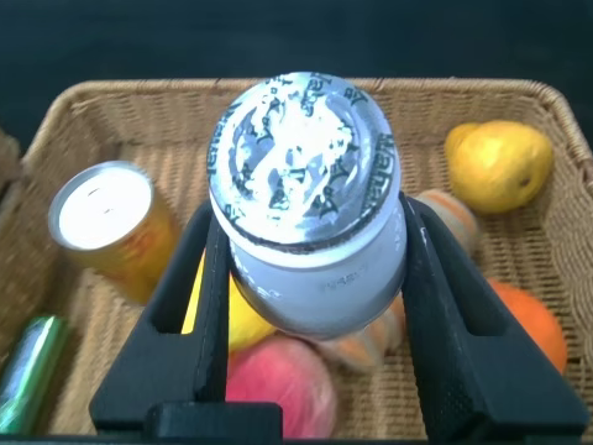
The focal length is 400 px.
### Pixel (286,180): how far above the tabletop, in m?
about 0.034 metres

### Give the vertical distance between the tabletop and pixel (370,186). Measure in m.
about 0.032 metres

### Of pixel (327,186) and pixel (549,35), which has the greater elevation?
pixel (327,186)

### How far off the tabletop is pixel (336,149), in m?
about 0.038 metres

